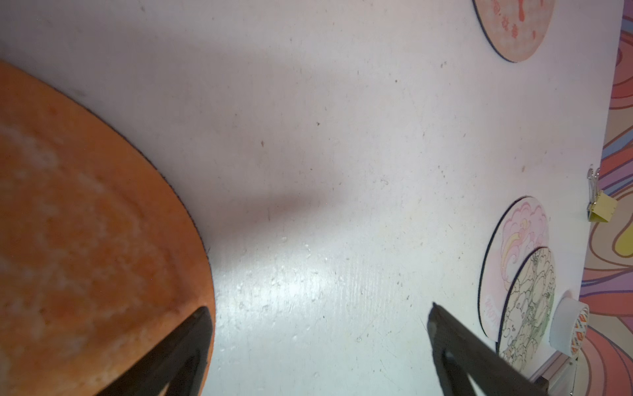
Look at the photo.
* **the orange coaster at [85, 222] left-right relation to gripper:** left
* **the orange coaster at [85, 222] camera depth:** 8.5 centimeters
* **Up/down (gripper camera) from the gripper axis to the orange coaster at [85, 222]:** up
